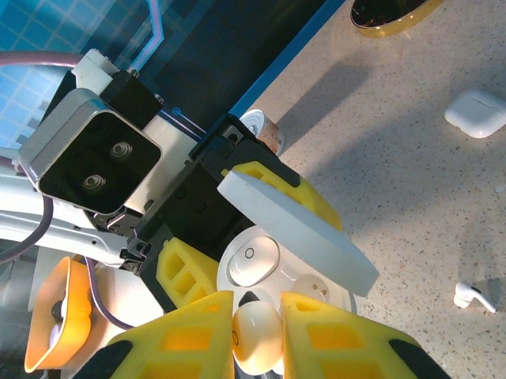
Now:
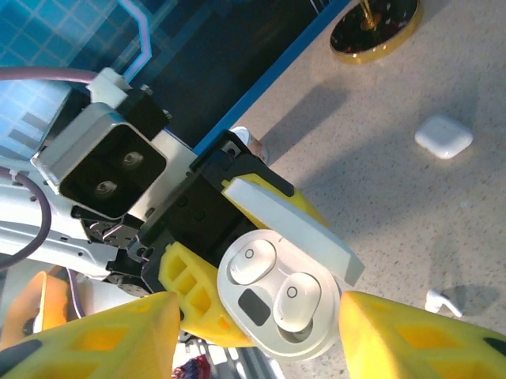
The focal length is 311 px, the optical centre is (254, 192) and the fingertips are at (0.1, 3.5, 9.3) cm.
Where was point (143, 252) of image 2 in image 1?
[142, 247]
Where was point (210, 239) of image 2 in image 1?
[213, 232]
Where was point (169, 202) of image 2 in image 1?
[167, 194]
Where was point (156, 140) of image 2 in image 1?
[148, 127]
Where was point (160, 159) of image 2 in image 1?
[154, 149]
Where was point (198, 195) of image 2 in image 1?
[197, 185]
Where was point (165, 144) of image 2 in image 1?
[160, 131]
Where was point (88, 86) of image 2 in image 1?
[73, 70]
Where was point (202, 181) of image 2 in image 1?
[201, 171]
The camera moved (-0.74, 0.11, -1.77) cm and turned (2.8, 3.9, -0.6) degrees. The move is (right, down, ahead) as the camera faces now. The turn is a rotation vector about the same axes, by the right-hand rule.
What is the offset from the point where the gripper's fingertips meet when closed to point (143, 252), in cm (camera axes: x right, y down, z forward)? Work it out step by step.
In image 1: (142, 247)
Lens distortion: small
Corrected for the turn = (142, 247) rotated by (-2.8, -3.9, 0.6) degrees = (115, 263)
Shift in x = 115 - 143 = -28 px
Pixels from centre = 115 - 254 = -139 px
Depth = (focal length × move right - pixels from centre × move ahead) / shift = (311 × (-0.74) - (-139) × (-1.77)) / (-28) = (-230.14 - 246.03) / (-28) = -476.17 / (-28) = 17.0 cm
Right of the camera = (x - centre x) × depth / focal length = (143 - 254) × 17.0 / 311 = -6.1 cm
Down from the camera = (y - centre y) × depth / focal length = (252 - 192) × 17.0 / 311 = 3.3 cm
From the fingertips = (right, down, depth) - fingertips = (-6.1, 3.3, 17.0) - (0.1, 3.5, 9.3) = (-6.2, -0.2, 7.7) cm
Would the fingertips close on that exact spot? no
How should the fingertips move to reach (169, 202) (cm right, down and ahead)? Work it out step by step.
In image 1: (167, 194)
Lens distortion: small
Corrected for the turn = (167, 194) rotated by (-2.8, -3.9, 0.6) degrees = (143, 208)
Shift in x = 143 - 169 = -26 px
Pixels from centre = 143 - 254 = -111 px
Depth = (focal length × move right - pixels from centre × move ahead) / shift = (311 × (-0.74) - (-111) × (-1.77)) / (-26) = (-230.14 - 196.47) / (-26) = -426.61 / (-26) = 16.4 cm
Right of the camera = (x - centre x) × depth / focal length = (169 - 254) × 16.4 / 311 = -4.5 cm
Down from the camera = (y - centre y) × depth / focal length = (202 - 192) × 16.4 / 311 = 0.5 cm
From the fingertips = (right, down, depth) - fingertips = (-4.5, 0.5, 16.4) - (0.1, 3.5, 9.3) = (-4.6, -3.0, 7.1) cm
Would the fingertips close on that exact spot? no
